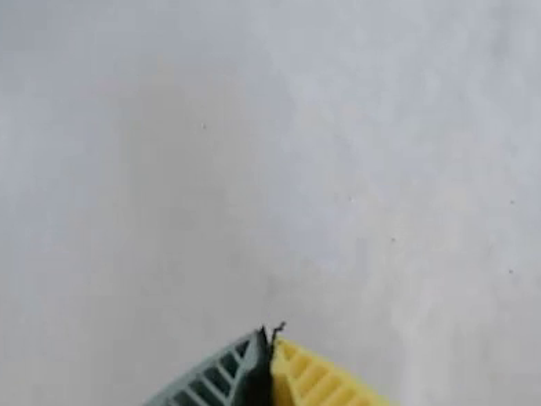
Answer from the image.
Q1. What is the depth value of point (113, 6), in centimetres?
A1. 22.5

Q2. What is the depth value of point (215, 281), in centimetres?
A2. 17.6

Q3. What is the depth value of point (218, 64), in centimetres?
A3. 20.1

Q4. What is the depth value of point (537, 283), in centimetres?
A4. 14.5

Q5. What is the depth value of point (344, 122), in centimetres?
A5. 17.9

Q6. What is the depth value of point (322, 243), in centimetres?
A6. 16.8

